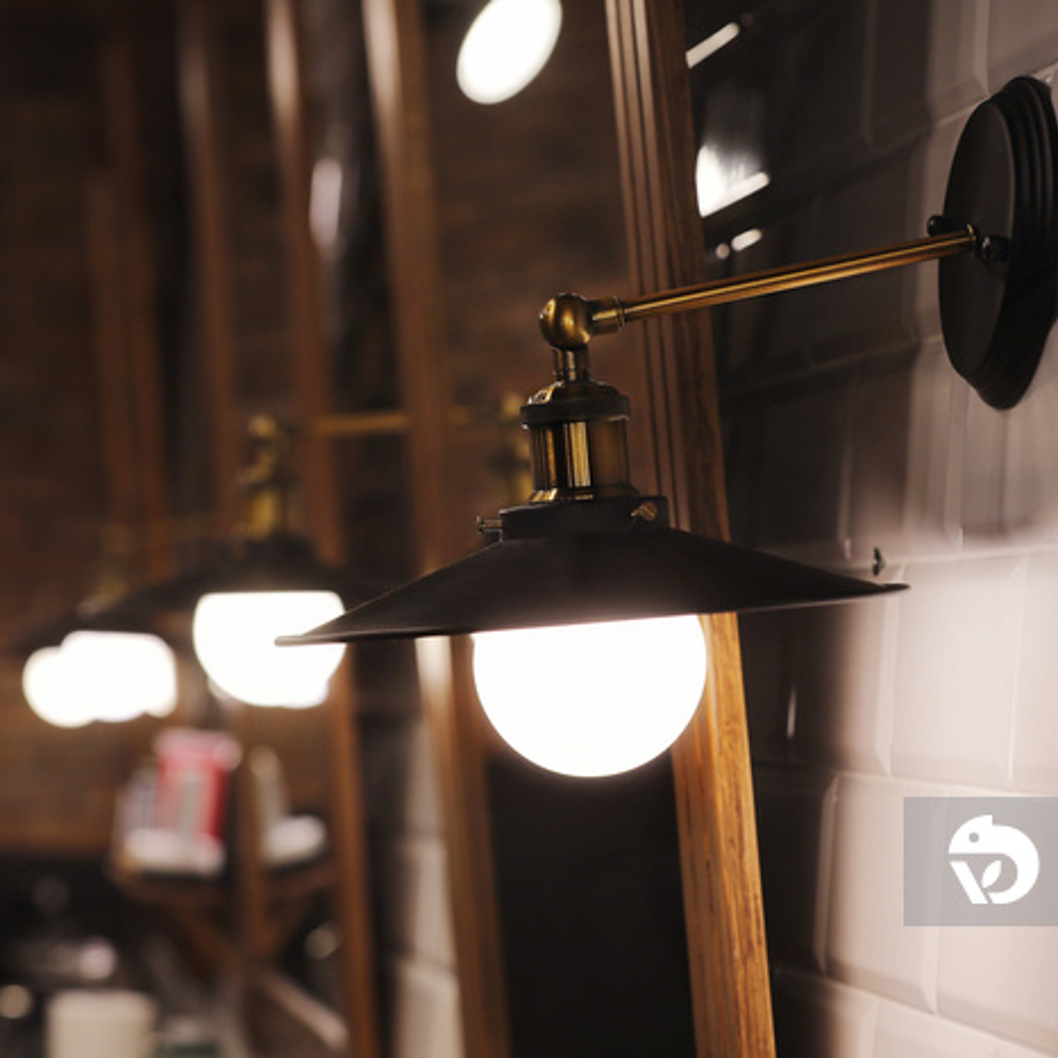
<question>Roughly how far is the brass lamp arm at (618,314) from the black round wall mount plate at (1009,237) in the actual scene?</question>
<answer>15.3 centimetres</answer>
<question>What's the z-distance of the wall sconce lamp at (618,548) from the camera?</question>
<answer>87.9 centimetres</answer>
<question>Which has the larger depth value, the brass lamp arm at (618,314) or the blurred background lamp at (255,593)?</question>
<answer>The blurred background lamp</answer>
